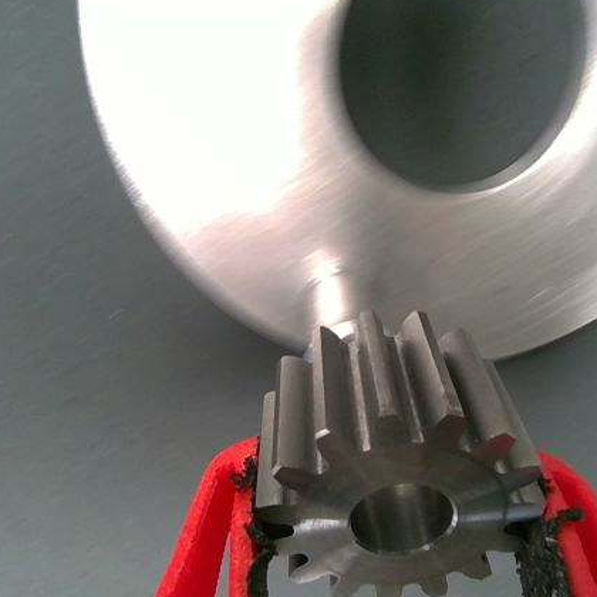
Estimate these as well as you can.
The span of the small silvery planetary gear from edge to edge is 3.9 centimetres.
